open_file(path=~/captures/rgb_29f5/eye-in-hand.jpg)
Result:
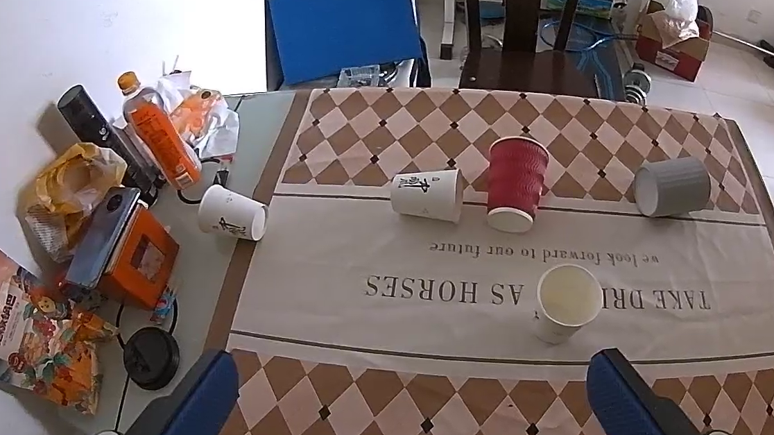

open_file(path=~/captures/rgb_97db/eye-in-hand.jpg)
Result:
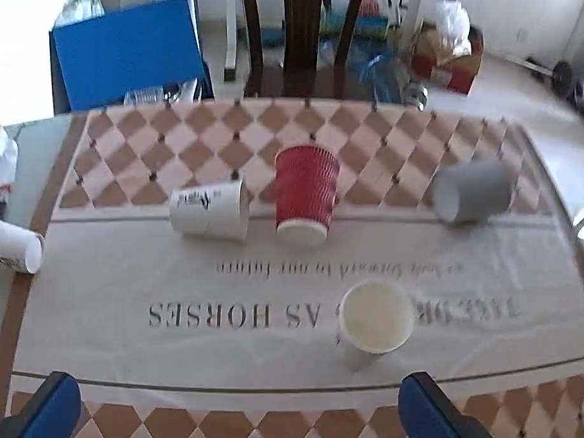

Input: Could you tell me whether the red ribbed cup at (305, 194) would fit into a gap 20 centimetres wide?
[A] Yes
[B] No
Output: A
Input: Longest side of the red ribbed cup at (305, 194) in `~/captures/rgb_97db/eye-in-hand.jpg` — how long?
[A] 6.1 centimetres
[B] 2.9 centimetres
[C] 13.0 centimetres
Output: C
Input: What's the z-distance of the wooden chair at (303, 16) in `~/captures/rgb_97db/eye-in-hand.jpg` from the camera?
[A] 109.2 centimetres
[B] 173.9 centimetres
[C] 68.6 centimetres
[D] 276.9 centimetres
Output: A
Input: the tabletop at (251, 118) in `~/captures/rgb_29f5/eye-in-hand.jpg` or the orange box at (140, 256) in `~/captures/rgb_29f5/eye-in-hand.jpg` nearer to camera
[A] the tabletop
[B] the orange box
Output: B
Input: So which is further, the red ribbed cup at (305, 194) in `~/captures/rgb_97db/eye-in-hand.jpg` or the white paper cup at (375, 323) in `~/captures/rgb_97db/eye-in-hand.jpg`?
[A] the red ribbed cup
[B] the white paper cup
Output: A
